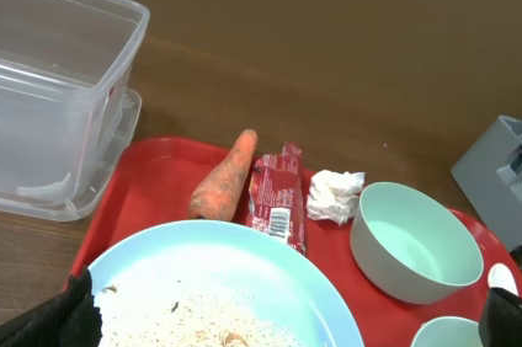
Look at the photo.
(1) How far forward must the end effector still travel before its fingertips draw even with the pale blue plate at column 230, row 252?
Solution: 7 inches
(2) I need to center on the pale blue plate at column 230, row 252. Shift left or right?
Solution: left
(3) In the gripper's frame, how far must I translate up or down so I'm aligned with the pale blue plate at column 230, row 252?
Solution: down 5 inches
